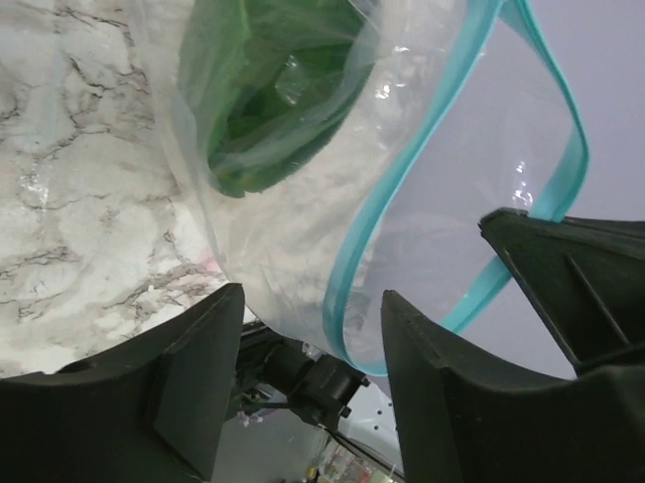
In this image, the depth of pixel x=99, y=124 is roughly 0.274 m.
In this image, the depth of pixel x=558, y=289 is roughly 0.178 m.
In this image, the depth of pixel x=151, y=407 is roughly 0.073 m.
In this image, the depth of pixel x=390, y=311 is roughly 0.121 m.
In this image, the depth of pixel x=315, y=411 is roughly 0.485 m.
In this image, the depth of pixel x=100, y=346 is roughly 0.341 m.
